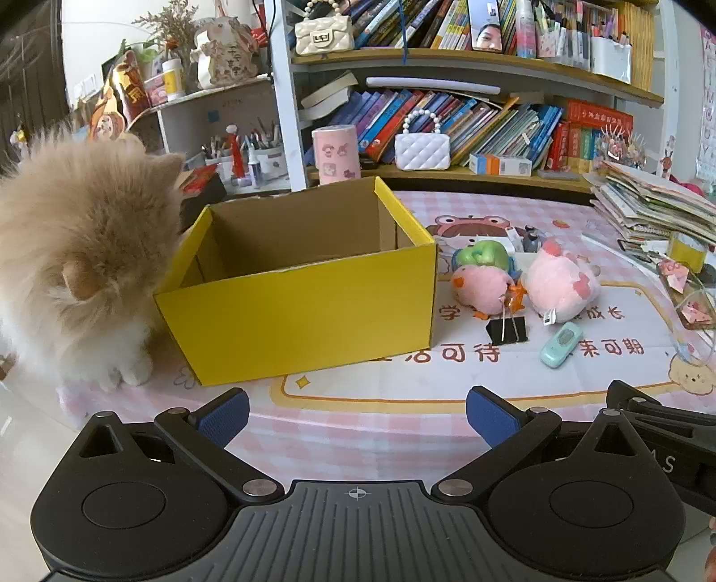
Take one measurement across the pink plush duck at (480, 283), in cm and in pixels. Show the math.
Actual size ≈ 5.1 cm
Edges: (472, 307), (488, 265)
Size in pixels = sqrt((488 - 472)^2 + (307 - 265)^2) = 45 px
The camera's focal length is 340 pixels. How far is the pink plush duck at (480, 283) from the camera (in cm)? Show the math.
Depth = focal length * actual size / size in pixels = 340 * 5.1 / 45 = 38.5 cm
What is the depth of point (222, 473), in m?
0.063
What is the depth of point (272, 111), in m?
0.912
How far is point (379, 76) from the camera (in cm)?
67.7
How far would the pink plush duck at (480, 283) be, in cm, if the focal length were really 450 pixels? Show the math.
Depth = focal length * actual size / size in pixels = 450 * 5.1 / 45 = 51.0 cm
